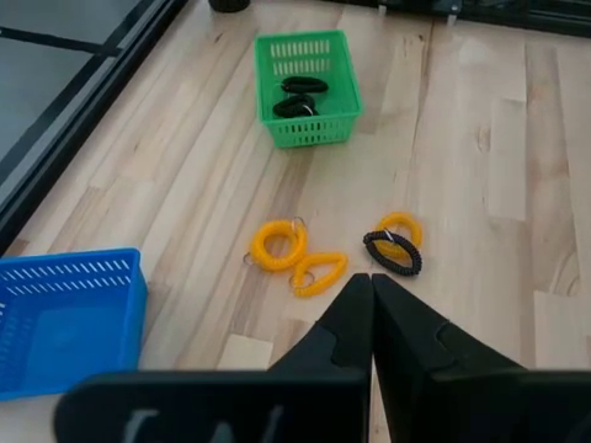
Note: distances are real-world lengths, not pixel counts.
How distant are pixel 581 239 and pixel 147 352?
44.5 centimetres

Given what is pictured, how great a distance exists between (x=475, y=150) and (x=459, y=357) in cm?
46.0

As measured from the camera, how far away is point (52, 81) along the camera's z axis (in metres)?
1.867

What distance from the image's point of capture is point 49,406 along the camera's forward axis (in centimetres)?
35.1

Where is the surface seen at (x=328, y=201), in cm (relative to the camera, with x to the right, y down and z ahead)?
(3.7, -2.2, 43.9)

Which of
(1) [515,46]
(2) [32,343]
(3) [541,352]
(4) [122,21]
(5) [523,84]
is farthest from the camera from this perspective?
(4) [122,21]

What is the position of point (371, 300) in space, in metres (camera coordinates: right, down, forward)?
(0.016, 0.017, 0.084)

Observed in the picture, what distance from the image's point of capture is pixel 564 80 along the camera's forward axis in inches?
20.36

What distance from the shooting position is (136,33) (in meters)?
0.595

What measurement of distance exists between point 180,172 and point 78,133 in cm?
13.9

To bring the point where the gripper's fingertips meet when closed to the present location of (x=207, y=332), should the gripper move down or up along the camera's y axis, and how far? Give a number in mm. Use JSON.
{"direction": "down", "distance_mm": 82}

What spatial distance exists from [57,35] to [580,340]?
243.5cm

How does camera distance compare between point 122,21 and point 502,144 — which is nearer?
point 502,144

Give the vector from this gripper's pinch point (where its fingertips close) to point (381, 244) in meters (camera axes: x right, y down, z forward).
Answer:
(0.066, 0.003, 0.292)

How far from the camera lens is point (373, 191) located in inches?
17.39

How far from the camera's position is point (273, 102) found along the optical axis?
0.515 meters

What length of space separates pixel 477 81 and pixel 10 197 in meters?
0.575

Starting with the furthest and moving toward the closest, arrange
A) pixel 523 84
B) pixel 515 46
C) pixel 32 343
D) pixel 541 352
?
pixel 515 46
pixel 523 84
pixel 32 343
pixel 541 352

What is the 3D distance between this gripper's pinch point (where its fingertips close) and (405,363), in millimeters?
41

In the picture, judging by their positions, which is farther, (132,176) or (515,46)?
(515,46)

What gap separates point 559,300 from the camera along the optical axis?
14.15 inches

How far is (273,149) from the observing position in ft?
1.587

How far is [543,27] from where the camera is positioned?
0.573 meters

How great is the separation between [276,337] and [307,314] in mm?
35

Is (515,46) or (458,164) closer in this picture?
(458,164)

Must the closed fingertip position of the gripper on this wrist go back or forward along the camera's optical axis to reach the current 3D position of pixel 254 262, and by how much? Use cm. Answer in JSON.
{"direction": "forward", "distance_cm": 29.9}

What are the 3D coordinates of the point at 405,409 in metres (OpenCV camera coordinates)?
(0.020, 0.033, 0.068)
